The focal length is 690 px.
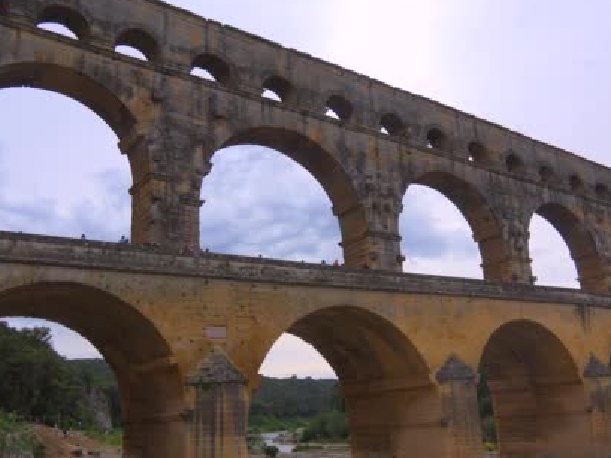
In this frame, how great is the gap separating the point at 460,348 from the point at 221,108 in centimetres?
934

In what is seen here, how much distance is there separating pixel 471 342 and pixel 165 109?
10.5 metres

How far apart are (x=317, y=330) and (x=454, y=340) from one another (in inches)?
150

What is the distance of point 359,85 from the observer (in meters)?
22.8

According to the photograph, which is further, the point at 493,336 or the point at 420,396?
the point at 493,336

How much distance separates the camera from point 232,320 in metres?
15.1

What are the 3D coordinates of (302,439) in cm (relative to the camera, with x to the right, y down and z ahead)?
(-22, 1600, 5221)

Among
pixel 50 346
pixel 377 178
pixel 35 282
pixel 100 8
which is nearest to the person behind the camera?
pixel 35 282

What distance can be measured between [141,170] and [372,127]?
8.14 meters

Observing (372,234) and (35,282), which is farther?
(372,234)

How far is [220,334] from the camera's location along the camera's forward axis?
14829 mm

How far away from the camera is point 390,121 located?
77.4ft

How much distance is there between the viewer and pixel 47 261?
13.1m

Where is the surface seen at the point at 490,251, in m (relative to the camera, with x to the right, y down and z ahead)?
(6.60, 0.80, 24.41)

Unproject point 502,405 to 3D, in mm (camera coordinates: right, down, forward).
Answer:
(6842, 6116, 23697)

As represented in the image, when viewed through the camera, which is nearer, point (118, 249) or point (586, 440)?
point (118, 249)

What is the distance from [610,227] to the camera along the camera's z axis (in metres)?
28.5

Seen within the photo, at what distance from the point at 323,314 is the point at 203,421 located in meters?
4.80

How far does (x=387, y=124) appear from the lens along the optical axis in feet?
77.7

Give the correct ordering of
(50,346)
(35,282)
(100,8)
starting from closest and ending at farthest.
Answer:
(35,282) → (100,8) → (50,346)

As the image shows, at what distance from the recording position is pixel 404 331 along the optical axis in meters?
17.8

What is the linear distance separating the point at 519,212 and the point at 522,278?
2621mm

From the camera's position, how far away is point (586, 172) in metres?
29.2
